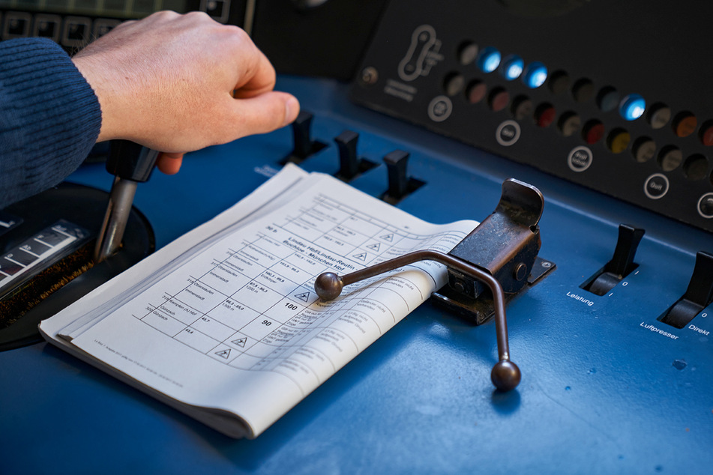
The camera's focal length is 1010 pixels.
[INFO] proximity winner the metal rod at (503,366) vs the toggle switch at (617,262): The metal rod.
